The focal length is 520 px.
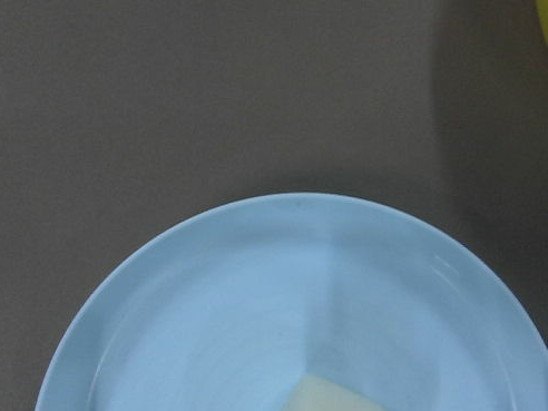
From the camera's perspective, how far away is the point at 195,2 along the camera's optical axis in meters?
0.204

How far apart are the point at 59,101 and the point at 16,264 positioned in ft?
0.209

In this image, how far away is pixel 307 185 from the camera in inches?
7.80

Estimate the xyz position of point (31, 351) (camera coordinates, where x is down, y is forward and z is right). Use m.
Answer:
(0.055, 0.197, -0.091)

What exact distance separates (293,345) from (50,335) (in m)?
0.092

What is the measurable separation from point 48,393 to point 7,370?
0.033 metres

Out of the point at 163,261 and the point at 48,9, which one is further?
the point at 48,9

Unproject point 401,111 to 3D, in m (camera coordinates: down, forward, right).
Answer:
(-0.036, 0.199, 0.049)

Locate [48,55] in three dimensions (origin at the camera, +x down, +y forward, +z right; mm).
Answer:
(-57, 204, -86)

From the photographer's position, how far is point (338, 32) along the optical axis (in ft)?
0.662

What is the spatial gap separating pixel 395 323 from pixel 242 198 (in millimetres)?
75

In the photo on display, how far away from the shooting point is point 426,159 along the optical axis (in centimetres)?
19.8

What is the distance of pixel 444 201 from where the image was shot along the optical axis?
0.644 feet

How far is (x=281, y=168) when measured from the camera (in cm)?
19.9

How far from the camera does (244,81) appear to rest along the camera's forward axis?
201 mm

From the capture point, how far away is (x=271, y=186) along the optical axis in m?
0.199

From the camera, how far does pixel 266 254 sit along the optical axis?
0.193 m

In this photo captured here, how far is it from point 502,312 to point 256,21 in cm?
14.1

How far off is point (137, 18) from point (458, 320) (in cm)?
16.6
